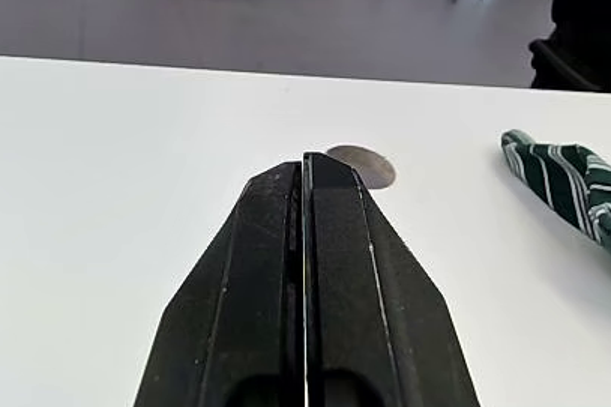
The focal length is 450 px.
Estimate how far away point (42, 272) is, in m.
0.250
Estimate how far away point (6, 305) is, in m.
0.231
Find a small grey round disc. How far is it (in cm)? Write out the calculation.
Location: (377, 173)
Edge pixels: (343, 146), (389, 183)
Size in the image = √((389 - 343)² + (183 - 146)²) = 59 px
Real size ≈ 5.4 cm
Depth = focal length · real size / size in the image = 450 · 5.4 / 59 = 41.2 cm
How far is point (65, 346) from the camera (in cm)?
21.9
